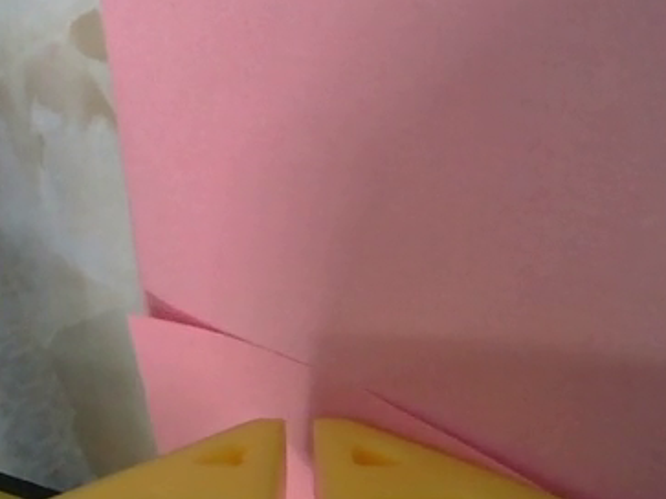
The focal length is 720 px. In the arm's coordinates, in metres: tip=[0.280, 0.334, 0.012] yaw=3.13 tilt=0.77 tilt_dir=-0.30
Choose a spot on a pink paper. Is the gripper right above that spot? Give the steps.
Pink paper: at (494, 24)
Where the gripper would land: (322, 439)
Offset right in the image ≈ 0.021 m
Offset up in the image ≈ 0.054 m
Image right, in the arm's axes = (cos(yaw), sin(yaw)) = (cos(3.13), sin(3.13)) = (-1.000, 0.012)
Image up, in the arm's axes = (-sin(yaw), cos(yaw)) = (-0.012, -1.000)
Move = offset right × image right + offset up × image up = 0.021 × (-1.000, 0.012) + 0.054 × (-0.012, -1.000) = (-0.022, -0.054) m
Goal = tip + move = (0.280, 0.334) + (-0.022, -0.054) = (0.258, 0.280) m
Length of the move = √((-0.022)² + (-0.054)²) = 0.058 m
Lined up (within 0.02 m)? 0.058 ≥ 0.02, so no
